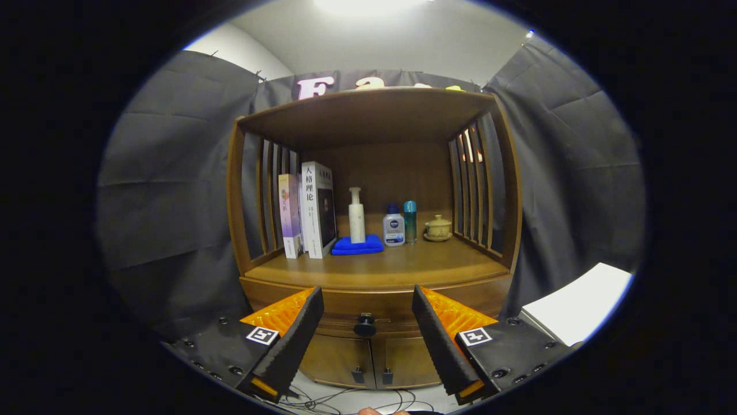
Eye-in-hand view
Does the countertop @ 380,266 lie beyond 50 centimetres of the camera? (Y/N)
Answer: N
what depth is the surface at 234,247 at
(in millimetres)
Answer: about 301 millimetres
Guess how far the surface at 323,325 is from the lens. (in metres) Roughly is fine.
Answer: about 0.28 metres
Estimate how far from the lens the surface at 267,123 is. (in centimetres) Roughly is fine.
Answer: about 33 centimetres
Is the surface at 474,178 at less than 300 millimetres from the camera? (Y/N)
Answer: N
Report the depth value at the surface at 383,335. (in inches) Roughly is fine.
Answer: about 10 inches
